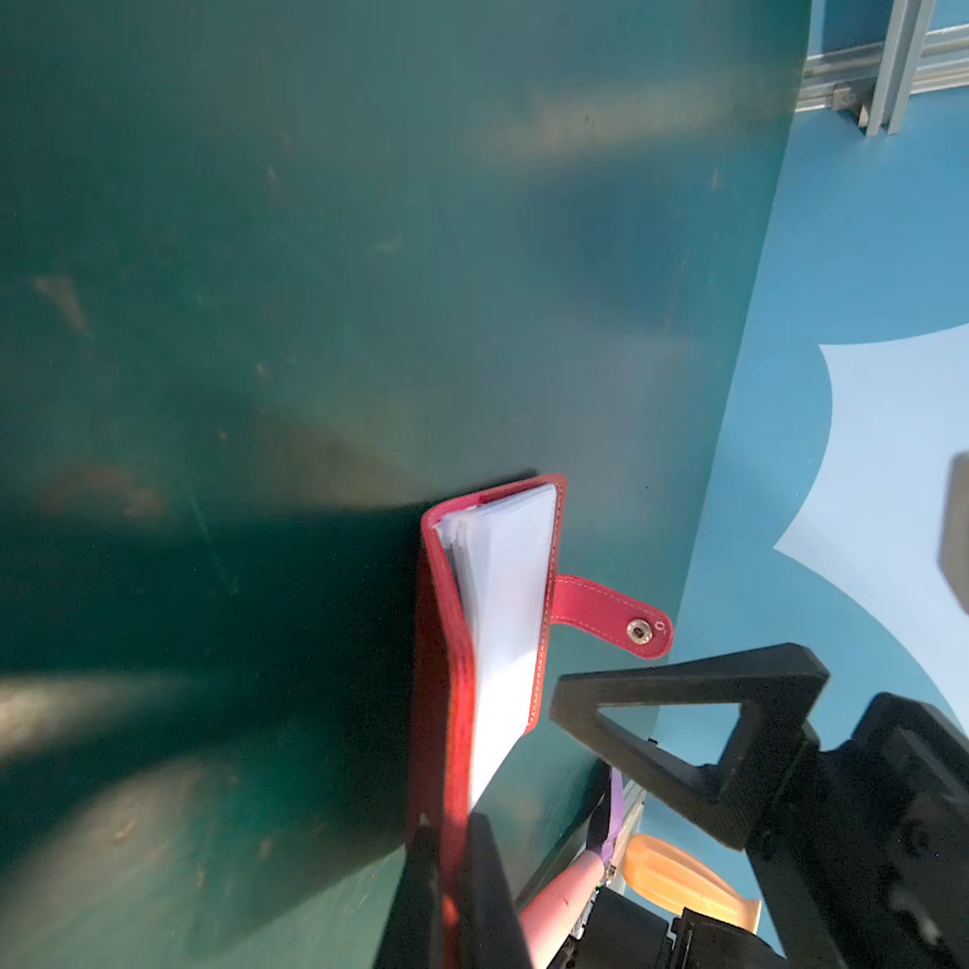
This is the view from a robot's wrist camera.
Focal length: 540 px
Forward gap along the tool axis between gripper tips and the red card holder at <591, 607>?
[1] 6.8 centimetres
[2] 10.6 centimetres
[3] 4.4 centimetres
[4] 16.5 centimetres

2

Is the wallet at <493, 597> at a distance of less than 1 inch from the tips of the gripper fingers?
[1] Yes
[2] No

2

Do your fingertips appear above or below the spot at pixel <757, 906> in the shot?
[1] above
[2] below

1

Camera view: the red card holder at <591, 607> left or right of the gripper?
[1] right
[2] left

1

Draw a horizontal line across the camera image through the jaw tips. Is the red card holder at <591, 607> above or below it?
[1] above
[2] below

1

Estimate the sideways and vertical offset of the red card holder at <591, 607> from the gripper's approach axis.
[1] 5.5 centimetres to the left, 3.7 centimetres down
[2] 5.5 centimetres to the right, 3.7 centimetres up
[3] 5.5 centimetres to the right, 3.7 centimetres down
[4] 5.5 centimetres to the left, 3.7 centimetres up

3

